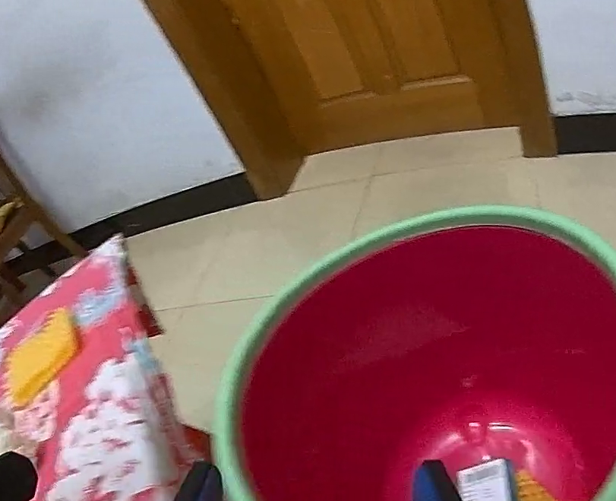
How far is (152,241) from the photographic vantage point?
5.908 ft

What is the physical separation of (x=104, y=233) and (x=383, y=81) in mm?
1330

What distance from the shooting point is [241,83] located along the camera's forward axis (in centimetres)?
144.1

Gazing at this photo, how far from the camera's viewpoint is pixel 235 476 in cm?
21.7

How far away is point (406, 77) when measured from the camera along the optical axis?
1417mm

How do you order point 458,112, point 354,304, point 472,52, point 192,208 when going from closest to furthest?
point 354,304 < point 472,52 < point 458,112 < point 192,208

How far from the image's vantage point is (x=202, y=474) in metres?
0.096

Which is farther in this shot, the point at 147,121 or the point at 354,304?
the point at 147,121

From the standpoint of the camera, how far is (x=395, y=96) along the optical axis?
147.2cm

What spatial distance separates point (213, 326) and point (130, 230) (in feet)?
2.971

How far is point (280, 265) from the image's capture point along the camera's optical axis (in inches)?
51.20

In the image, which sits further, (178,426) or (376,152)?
(376,152)

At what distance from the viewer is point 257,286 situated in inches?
50.13

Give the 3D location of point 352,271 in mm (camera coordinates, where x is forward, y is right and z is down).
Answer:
(323, 31, 14)

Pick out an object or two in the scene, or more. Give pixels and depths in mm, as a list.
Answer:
- small box [488, 487]: 342 mm

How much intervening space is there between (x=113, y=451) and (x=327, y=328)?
16.8 cm

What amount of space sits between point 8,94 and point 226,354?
4.605 ft

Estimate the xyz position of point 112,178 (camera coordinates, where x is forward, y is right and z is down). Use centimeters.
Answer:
(174.2, -77.1, -31.6)
